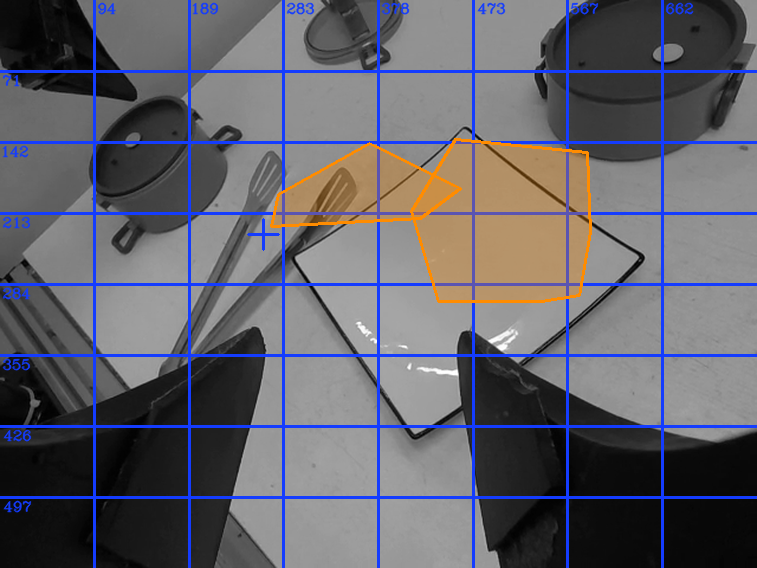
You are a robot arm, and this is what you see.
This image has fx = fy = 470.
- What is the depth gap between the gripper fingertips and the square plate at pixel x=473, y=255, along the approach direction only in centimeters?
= 19.1
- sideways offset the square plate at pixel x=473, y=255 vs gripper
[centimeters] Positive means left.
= -8.5
